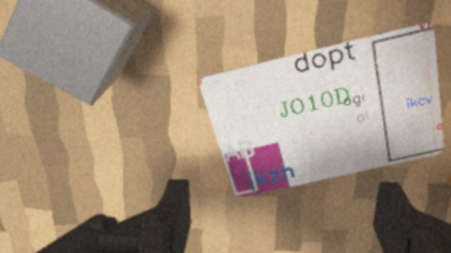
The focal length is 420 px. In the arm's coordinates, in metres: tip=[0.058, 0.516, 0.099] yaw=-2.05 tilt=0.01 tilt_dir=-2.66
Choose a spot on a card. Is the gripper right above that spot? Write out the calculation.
Card: pixel (328, 110)
Where the gripper would land: (278, 159)
Offset right in the picture: about 0.019 m
Offset up in the picture: about 0.021 m
Picture right, in the arm's axes = (cos(yaw), sin(yaw)) = (cos(-2.05), sin(-2.05)) = (-0.461, -0.887)
Picture up, in the arm's axes = (-sin(yaw), cos(yaw)) = (0.887, -0.461)
Move = offset right * picture right + offset up * picture up = 0.019 * (-0.461, -0.887) + 0.021 * (0.887, -0.461) = (0.010, -0.027) m
Target = tip + move = (0.058, 0.516) + (0.010, -0.027) = (0.068, 0.489) m
Length of the move = sqrt(0.010^2 + (-0.027)^2) = 0.029 m
Lined up (within 0.02 m)? 0.029 >= 0.02, so no
